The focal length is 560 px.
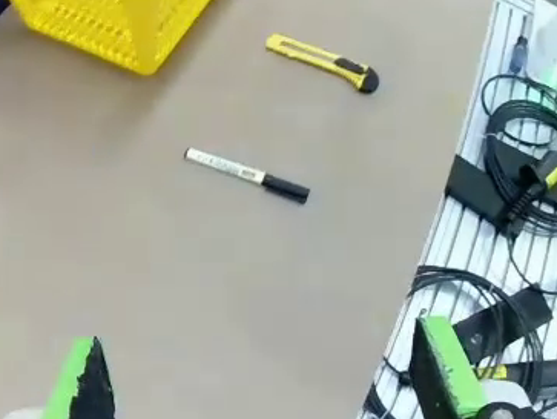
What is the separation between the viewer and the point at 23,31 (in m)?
0.62

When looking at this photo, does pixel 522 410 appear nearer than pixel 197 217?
Yes

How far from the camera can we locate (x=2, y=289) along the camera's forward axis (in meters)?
0.49

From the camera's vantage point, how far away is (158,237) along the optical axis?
0.54 metres

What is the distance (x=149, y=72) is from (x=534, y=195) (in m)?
0.56

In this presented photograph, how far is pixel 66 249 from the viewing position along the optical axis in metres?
0.52

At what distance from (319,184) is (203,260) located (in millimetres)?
149

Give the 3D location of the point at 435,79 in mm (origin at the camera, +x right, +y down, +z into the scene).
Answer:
(202, -163, 677)

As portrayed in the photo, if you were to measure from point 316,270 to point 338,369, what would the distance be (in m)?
0.10

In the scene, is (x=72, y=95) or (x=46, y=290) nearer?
(x=46, y=290)

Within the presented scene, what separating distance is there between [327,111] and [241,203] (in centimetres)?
15.6

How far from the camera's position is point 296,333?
0.52 metres

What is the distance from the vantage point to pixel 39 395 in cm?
46.0

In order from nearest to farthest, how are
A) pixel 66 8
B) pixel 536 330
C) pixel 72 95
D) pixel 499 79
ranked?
pixel 66 8, pixel 72 95, pixel 536 330, pixel 499 79

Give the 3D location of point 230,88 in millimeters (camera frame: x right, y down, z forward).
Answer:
(-54, -139, 628)

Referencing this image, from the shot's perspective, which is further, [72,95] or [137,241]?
[72,95]

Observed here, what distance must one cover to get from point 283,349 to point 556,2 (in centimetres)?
234.4

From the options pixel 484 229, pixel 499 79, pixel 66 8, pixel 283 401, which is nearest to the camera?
pixel 283 401

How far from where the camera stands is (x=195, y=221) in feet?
1.82

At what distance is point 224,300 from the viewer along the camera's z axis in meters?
0.53

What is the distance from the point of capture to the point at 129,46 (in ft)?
1.83

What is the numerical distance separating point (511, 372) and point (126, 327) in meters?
0.47

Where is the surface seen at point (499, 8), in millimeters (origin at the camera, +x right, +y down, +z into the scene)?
(437, -379, 973)
